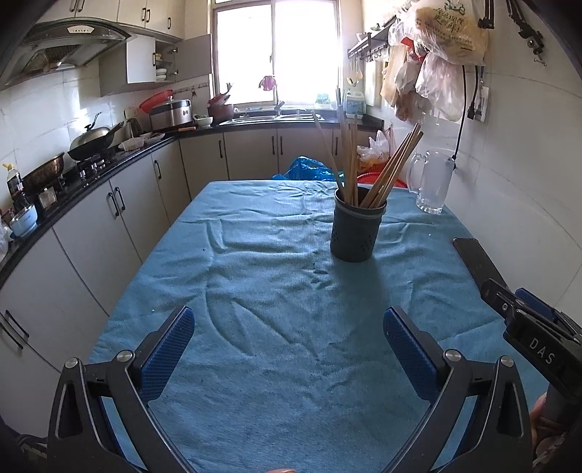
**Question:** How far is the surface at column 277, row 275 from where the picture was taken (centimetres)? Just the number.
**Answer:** 34

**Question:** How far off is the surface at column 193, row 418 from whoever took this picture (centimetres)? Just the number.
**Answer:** 16

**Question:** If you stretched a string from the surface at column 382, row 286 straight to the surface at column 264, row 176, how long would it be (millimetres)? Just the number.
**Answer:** 1373

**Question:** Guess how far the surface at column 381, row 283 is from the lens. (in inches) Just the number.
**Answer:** 13

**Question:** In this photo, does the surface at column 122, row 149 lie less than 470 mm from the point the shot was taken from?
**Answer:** nope

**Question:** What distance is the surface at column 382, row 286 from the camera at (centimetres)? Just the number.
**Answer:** 31

